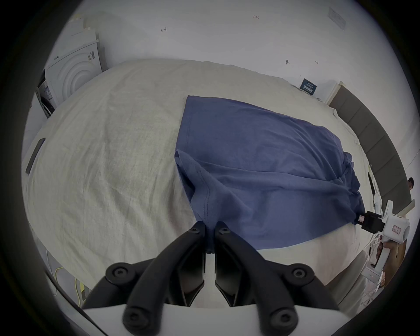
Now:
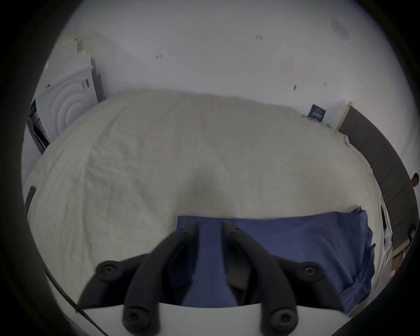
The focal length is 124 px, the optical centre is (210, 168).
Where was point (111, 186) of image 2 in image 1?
[133, 105]
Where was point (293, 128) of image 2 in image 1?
[280, 90]
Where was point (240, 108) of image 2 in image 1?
[234, 72]
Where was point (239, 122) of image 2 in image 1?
[233, 78]
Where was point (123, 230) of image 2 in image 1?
[143, 124]
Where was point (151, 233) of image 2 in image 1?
[166, 122]
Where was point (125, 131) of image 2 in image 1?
[140, 80]
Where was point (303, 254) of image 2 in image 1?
[285, 152]
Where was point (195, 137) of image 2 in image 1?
[198, 82]
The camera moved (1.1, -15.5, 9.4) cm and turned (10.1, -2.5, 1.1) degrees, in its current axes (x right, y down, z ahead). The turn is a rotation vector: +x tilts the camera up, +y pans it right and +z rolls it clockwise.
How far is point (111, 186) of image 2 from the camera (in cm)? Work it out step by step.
Same point in image 1: (133, 105)
Lens distortion: too large to triangulate
Depth by eye ~ 20.6 cm
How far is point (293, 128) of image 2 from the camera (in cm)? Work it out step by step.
Same point in image 1: (280, 90)
Lens distortion: too large to triangulate
Depth by eye ~ 47.9 cm
